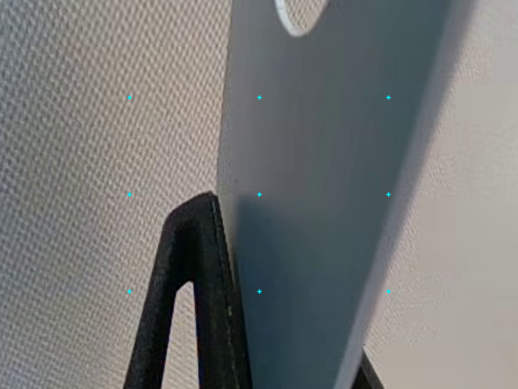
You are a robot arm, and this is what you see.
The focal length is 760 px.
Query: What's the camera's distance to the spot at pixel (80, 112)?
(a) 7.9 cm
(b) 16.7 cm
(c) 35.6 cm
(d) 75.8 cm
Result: b
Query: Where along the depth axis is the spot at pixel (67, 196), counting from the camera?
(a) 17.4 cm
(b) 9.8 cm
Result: a
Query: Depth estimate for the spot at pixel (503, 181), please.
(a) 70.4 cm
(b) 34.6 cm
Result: b
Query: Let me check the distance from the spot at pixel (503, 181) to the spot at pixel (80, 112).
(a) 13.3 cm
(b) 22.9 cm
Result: b
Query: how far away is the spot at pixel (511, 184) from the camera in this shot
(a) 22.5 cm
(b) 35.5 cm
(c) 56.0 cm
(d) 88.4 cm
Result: b
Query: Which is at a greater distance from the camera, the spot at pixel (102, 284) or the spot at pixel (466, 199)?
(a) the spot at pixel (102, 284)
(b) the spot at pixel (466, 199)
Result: b
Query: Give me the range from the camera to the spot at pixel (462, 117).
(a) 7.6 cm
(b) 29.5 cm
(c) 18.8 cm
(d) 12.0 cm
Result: b
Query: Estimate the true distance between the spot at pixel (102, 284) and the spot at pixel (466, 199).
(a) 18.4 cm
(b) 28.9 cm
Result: a
